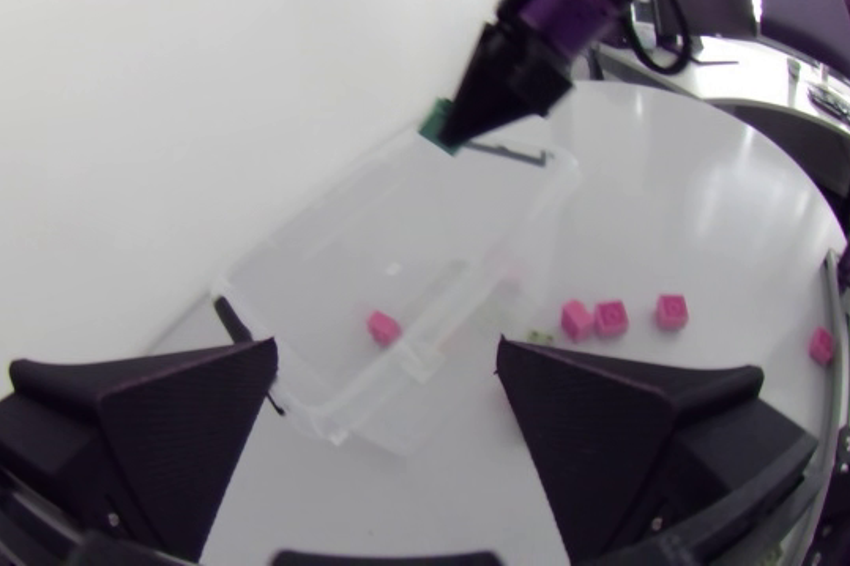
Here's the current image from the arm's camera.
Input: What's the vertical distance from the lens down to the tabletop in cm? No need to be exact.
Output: 33 centimetres
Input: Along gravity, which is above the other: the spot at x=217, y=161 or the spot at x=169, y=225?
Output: The spot at x=217, y=161
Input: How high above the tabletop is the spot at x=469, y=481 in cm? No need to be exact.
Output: 0 centimetres
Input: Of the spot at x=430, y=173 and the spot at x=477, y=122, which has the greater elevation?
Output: The spot at x=477, y=122
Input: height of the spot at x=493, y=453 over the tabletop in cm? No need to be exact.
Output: 0 centimetres
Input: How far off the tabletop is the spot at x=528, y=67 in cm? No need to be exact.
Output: 28 centimetres
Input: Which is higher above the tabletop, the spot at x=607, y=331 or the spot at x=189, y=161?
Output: The spot at x=189, y=161
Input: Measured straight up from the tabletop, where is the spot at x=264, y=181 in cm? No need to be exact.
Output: 10 centimetres
